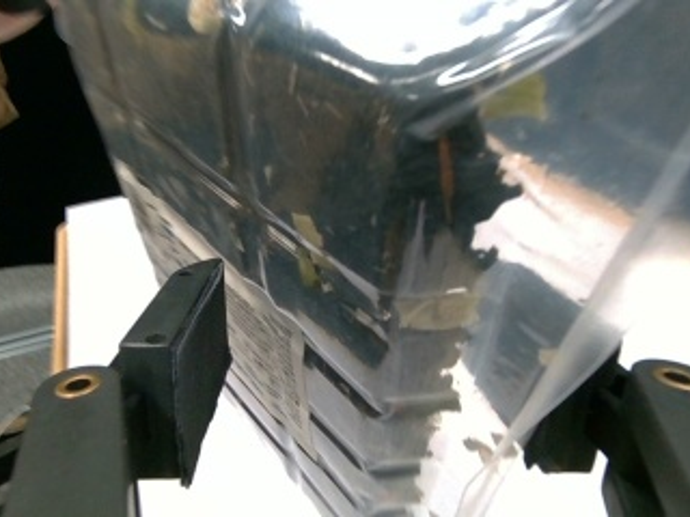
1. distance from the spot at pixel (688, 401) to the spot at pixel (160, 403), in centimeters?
7.7 centimeters
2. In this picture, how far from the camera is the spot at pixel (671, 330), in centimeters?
34.8 centimeters
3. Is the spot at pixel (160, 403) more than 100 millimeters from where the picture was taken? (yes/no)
no
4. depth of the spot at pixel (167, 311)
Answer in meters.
0.082 meters
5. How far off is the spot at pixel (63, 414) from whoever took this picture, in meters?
0.059 meters
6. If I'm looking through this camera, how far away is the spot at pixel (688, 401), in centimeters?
7.0 centimeters
